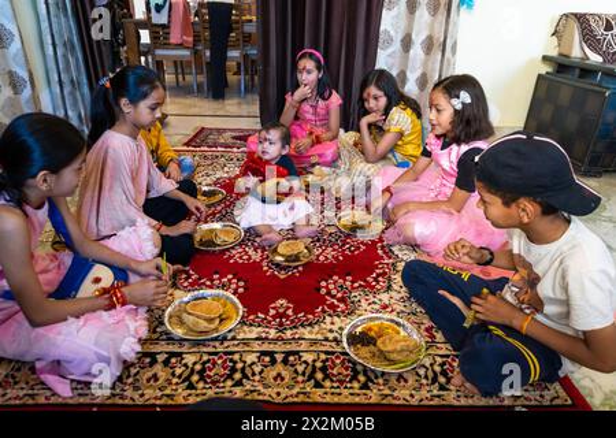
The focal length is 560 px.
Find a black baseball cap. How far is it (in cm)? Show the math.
Position in the image: (535, 173)
Endpoints: (485, 151), (600, 203)
Size in pixels = sqrt((600 - 485)^2 + (203 - 151)^2) = 126 px
Real size ≈ 28.9 cm
Distance = focal length * real size / size in pixels = 560 * 28.9 / 126 = 128.4 cm
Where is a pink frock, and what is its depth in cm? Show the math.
Position in the image: (438, 190)
Endpoints: (393, 166), (492, 248)
Size in pixels = sqrt((492 - 393)^2 + (248 - 166)^2) = 129 px
Real size ≈ 46.0 cm
Distance = focal length * real size / size in pixels = 560 * 46.0 / 129 = 199.7 cm
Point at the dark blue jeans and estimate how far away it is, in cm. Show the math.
Position in the image: (479, 341)
Endpoints: (407, 263), (531, 382)
Size in pixels = sqrt((531 - 407)^2 + (382 - 263)^2) = 172 px
Real size ≈ 42.9 cm
Distance = focal length * real size / size in pixels = 560 * 42.9 / 172 = 139.7 cm
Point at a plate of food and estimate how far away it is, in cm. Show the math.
Position in the image: (383, 342)
Endpoints: (342, 333), (425, 352)
Size in pixels = sqrt((425 - 342)^2 + (352 - 333)^2) = 85 px
Real size ≈ 22.5 cm
Distance = focal length * real size / size in pixels = 560 * 22.5 / 85 = 148.2 cm
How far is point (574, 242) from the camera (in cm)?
129.4
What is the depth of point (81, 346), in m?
1.383
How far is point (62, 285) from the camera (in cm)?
152.5
